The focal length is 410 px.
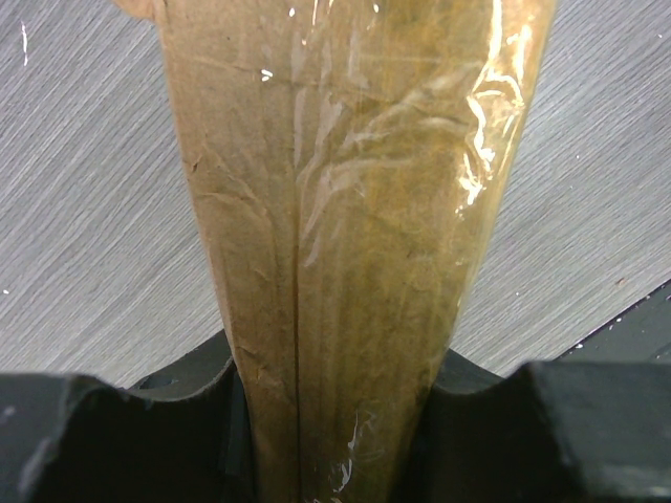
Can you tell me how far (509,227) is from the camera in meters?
0.261

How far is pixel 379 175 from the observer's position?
0.204 feet

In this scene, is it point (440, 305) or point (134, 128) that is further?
point (134, 128)

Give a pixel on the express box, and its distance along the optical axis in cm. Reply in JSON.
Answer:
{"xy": [356, 189], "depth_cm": 6.3}

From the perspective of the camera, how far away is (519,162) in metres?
0.251

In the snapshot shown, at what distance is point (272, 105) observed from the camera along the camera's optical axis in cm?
6.1

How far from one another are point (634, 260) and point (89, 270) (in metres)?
0.360

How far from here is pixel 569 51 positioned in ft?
0.768

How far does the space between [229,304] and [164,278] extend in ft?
0.720

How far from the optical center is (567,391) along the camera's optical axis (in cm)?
3.5

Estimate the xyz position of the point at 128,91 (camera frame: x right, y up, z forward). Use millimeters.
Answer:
(-124, 97, 244)

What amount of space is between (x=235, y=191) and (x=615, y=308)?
0.295 metres

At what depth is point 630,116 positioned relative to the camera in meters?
0.243

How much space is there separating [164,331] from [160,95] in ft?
0.506

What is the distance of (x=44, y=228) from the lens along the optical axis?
267 mm

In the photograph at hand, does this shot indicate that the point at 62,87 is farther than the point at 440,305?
Yes

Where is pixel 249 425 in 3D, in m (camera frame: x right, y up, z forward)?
(-0.018, -0.035, 0.084)

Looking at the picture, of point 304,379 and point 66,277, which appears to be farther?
point 66,277
